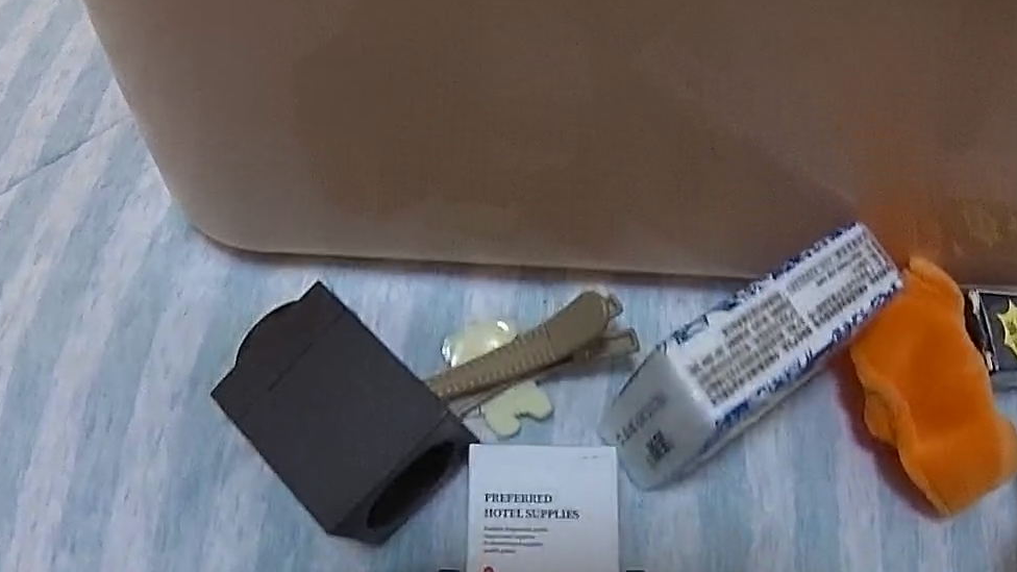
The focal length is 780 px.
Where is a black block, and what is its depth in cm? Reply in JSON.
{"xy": [333, 408], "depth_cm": 13.9}
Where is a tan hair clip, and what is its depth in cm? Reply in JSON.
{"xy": [531, 357], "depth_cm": 17.2}
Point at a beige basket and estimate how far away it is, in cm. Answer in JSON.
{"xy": [627, 67], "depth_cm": 12.0}
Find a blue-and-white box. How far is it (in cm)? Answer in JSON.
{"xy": [751, 369], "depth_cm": 14.2}
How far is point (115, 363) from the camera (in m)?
0.164
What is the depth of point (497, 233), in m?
0.169
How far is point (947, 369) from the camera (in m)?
0.172
